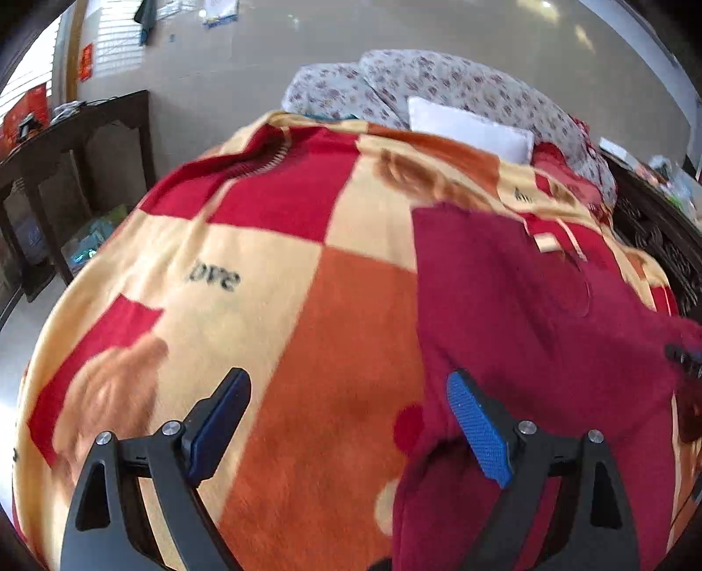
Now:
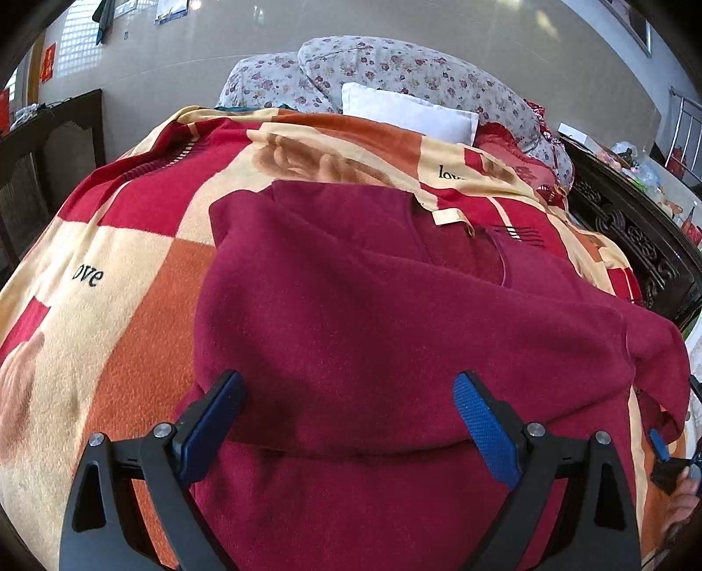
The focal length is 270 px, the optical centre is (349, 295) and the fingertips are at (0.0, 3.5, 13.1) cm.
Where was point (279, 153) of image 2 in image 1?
[395, 170]
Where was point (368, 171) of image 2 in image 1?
[472, 193]
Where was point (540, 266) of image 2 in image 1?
[613, 290]
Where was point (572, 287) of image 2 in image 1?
[634, 309]
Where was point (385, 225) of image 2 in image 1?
[515, 252]
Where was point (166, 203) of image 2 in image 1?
[302, 208]
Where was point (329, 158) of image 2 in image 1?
[442, 179]
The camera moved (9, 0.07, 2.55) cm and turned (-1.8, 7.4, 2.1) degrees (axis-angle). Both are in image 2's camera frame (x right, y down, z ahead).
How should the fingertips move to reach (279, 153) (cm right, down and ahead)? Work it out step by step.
Same point in image 1: (395, 170)
Lens distortion: too large to triangulate
Estimated depth ~ 26.7 cm
Right of the camera ~ -7.9 cm
Down from the camera ~ -15.9 cm
Offset = (right, down, depth) - fingertips = (-7.9, -15.9, 26.7) - (0.0, 3.5, 13.1) = (-7.9, -19.4, 13.6) cm
Would closing now pinch that exact spot? no
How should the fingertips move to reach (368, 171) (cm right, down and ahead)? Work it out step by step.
Same point in image 1: (472, 193)
Lens distortion: too large to triangulate
Estimated depth ~ 28.6 cm
Right of the camera ~ 2.1 cm
Down from the camera ~ -14.2 cm
Offset = (right, down, depth) - fingertips = (2.1, -14.2, 28.6) - (0.0, 3.5, 13.1) = (2.1, -17.7, 15.5) cm
Would closing now pinch that exact spot? no
